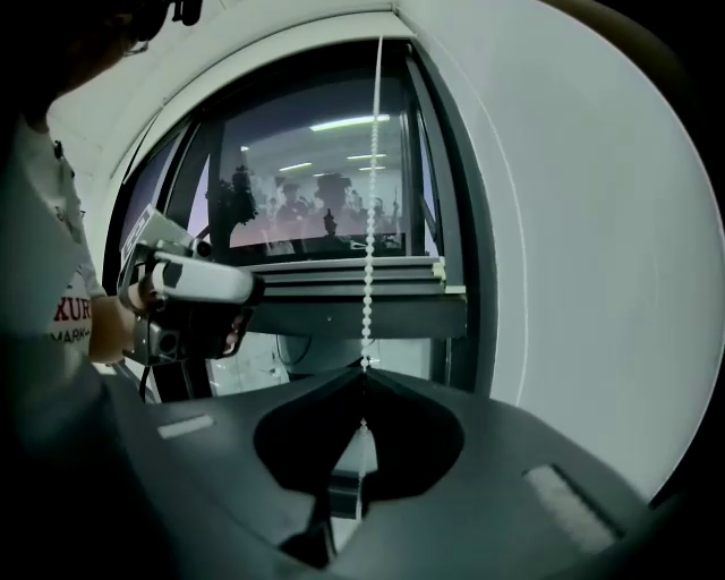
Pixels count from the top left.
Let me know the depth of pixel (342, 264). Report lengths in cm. approx. 27.3 cm
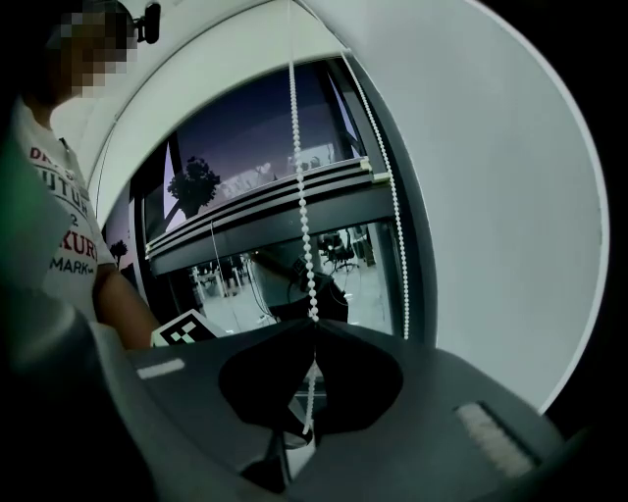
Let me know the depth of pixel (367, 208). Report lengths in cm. approx. 28.4 cm
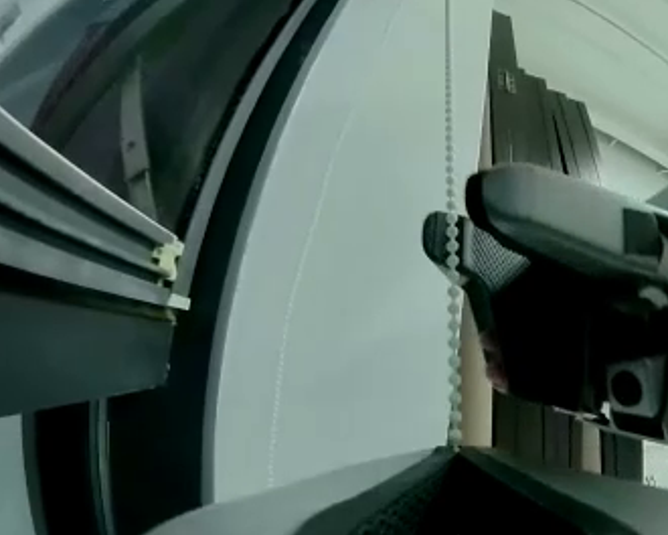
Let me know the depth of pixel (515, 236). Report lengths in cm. approx. 8.7 cm
